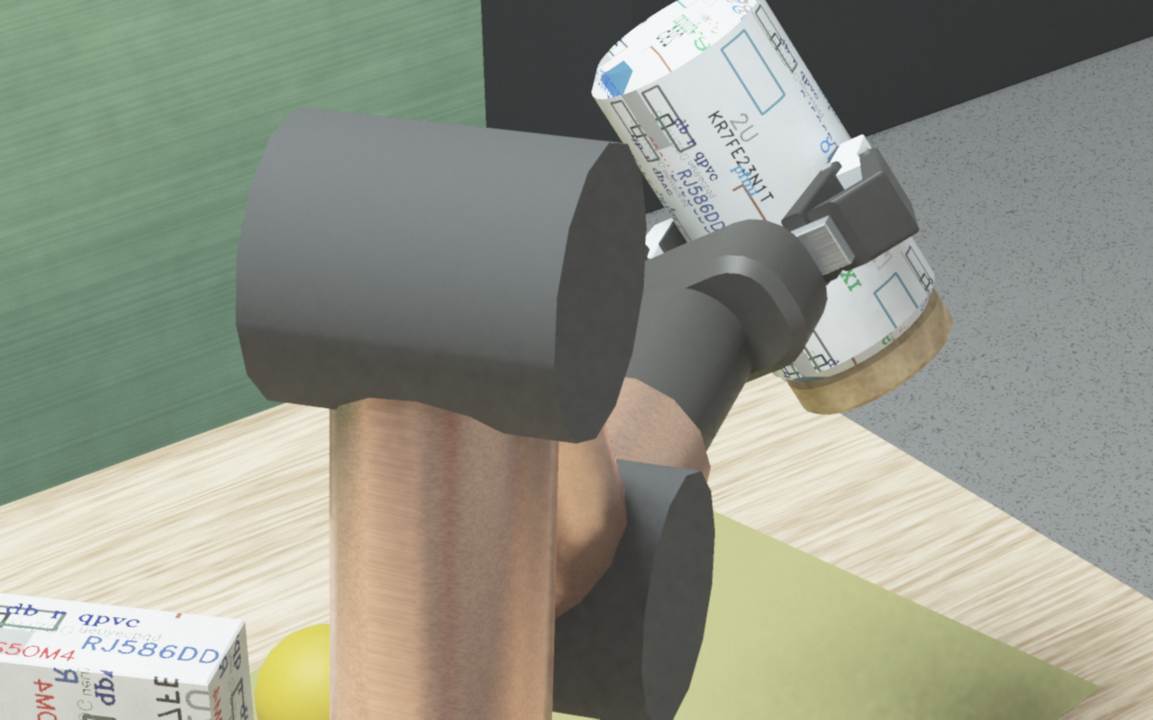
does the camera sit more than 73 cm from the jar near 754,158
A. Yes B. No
A. Yes
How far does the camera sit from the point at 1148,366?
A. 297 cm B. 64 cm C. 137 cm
A. 297 cm
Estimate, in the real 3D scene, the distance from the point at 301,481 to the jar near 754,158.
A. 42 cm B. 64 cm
A. 42 cm
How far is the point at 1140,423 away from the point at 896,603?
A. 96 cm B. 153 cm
B. 153 cm
